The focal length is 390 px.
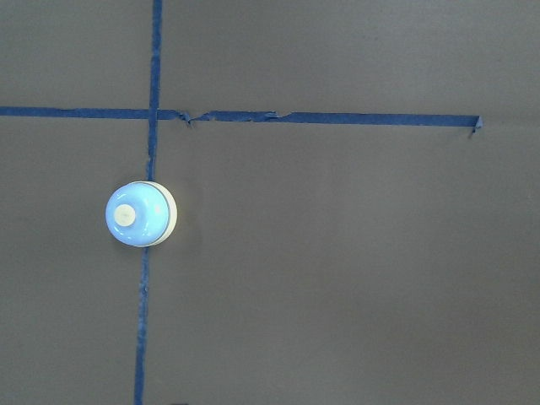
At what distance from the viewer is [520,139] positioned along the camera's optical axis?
34.0cm

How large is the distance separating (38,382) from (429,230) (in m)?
0.43

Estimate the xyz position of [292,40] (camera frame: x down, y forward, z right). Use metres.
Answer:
(-0.154, 0.372, 0.020)

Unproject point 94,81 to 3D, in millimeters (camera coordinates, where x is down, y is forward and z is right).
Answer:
(-124, 405, -184)

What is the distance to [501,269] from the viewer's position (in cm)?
34.2

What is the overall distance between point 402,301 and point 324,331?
7.6 cm

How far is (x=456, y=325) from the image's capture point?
0.35m

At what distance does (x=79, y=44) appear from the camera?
16.03 inches

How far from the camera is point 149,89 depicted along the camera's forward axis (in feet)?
1.30

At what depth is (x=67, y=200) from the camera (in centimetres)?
40.9

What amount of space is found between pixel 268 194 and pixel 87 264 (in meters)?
0.20

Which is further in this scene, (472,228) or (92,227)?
(92,227)

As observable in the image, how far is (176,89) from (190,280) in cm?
19.2

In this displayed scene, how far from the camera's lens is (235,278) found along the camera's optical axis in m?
0.38

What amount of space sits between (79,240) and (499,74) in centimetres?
43.4

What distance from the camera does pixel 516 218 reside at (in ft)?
1.12

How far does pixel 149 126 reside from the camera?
1.296 ft

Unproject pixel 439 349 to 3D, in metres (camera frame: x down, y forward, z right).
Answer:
(0.134, 0.350, 0.151)

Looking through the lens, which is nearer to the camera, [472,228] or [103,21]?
[472,228]

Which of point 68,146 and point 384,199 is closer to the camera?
point 384,199

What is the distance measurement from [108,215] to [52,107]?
14.6 centimetres
